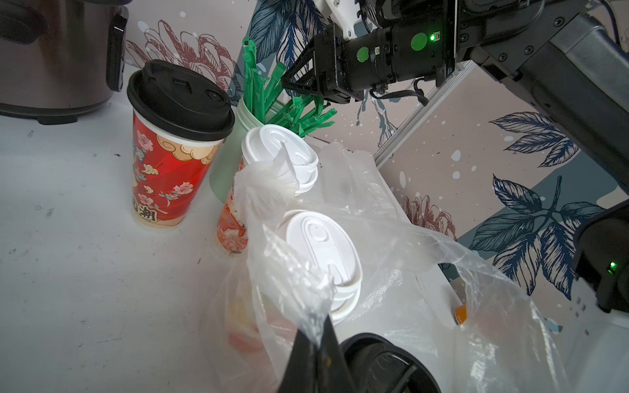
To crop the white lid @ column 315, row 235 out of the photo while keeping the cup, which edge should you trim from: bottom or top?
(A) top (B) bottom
(B) bottom
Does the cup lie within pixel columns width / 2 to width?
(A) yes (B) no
(B) no
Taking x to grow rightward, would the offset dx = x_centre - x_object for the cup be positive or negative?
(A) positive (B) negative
(A) positive
